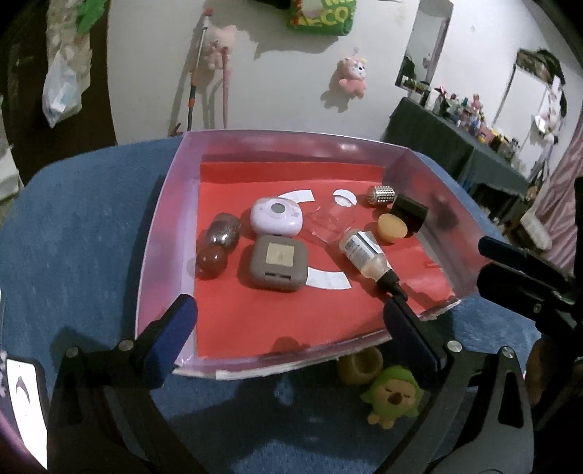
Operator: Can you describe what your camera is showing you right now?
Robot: I see an open pink box with a red inside holding small objects, on a dark blue surface in a cluttered room, with black gripper parts at the edges of the view.
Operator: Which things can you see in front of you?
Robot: Pink and red box, small grey rounded square item, dark cylinder, small green figure, pink plush toy, black gripper parts
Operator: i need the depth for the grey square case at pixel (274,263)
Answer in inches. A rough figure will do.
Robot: 7 inches
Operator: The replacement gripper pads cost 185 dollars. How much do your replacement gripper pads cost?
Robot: They cost 185 dollars.
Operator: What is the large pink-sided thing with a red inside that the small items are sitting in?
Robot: An open box
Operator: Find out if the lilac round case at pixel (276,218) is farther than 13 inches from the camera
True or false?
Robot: false
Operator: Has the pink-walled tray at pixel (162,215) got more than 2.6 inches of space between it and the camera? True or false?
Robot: true
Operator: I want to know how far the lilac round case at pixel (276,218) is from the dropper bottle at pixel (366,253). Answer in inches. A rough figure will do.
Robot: 3 inches
